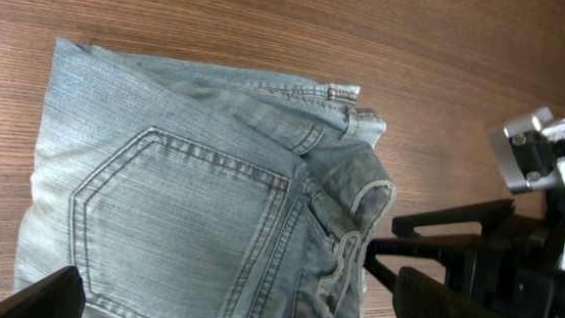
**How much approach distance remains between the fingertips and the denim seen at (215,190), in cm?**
roughly 16.0 centimetres

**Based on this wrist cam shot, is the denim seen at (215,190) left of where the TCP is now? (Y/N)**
Y

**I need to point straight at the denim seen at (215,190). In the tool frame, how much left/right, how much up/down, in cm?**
2.1 centimetres to the left; 6.3 centimetres down

